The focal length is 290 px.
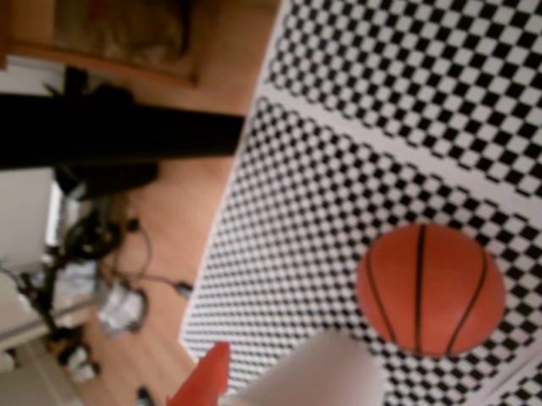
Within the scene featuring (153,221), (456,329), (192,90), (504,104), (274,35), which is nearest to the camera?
(456,329)

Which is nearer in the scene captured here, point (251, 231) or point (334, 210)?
point (334, 210)

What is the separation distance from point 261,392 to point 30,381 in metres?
2.577

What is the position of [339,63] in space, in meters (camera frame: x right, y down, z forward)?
(0.040, -0.082, 0.168)

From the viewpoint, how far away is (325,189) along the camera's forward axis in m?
0.188

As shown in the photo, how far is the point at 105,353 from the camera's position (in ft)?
5.424

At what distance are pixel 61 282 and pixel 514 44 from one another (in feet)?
5.432

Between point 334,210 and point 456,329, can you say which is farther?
point 334,210

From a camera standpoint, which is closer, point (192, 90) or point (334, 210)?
point (334, 210)

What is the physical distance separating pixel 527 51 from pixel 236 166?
0.175 m

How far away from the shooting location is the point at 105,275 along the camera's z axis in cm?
139.1

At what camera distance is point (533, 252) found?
0.441 ft

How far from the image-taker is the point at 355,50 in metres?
0.162

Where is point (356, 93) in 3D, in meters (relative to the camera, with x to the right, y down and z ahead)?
(0.049, -0.065, 0.166)

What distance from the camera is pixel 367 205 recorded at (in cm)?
17.5

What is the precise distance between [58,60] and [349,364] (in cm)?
72.8

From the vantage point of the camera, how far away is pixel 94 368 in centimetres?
173.4

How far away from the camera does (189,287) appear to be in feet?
3.468

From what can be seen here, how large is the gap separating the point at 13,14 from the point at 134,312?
3.638 feet

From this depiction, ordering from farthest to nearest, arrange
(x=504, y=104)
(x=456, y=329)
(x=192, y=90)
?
(x=192, y=90), (x=504, y=104), (x=456, y=329)

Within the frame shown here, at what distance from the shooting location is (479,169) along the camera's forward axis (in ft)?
0.462

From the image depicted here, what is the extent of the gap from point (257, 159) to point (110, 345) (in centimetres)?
179.9

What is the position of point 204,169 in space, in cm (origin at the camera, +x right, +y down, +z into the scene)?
(-19.8, -11.7, 89.4)
